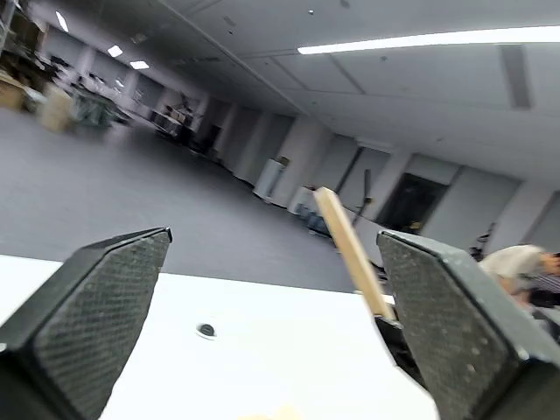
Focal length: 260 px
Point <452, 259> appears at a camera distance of 6.4 centimeters.
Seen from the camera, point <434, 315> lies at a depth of 6.4 centimeters.
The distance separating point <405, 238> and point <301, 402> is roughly 37.6 centimeters.
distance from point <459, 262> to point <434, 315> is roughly 1.4 centimeters
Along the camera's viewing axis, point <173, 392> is 29.1 centimeters out.
